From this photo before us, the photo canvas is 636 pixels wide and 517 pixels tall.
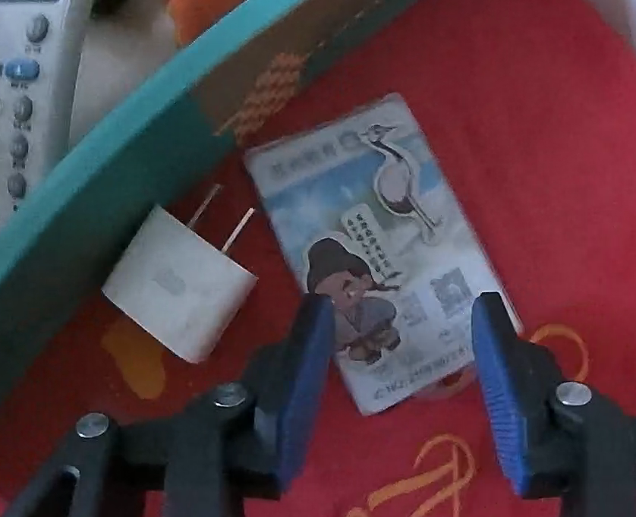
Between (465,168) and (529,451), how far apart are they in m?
0.115

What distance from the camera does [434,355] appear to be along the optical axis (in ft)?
0.500

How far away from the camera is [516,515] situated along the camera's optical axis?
143 millimetres

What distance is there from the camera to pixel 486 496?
5.70 inches

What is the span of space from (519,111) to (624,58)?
6.8 cm

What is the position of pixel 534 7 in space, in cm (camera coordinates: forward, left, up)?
(16.9, -9.4, 11.0)

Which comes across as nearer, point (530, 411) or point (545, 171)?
point (530, 411)

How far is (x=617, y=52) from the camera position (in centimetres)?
16.4

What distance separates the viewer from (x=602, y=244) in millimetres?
153

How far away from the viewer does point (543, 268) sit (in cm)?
15.5

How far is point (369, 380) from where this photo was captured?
0.152 m

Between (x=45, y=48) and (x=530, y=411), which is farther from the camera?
(x=45, y=48)

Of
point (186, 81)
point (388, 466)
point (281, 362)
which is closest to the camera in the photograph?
point (281, 362)

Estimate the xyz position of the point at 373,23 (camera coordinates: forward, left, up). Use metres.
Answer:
(0.161, -0.019, 0.089)

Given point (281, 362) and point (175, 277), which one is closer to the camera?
point (281, 362)

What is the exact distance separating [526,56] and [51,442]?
0.247m

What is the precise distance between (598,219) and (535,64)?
0.069 meters

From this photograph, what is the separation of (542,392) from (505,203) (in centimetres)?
9.5

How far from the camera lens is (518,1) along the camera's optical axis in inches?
6.69

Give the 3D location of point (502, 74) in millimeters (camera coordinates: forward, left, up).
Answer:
(165, -72, 73)

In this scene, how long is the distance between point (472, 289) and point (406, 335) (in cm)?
2.8

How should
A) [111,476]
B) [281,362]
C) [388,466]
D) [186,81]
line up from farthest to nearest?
[388,466]
[186,81]
[281,362]
[111,476]

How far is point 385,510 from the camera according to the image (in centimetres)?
14.5
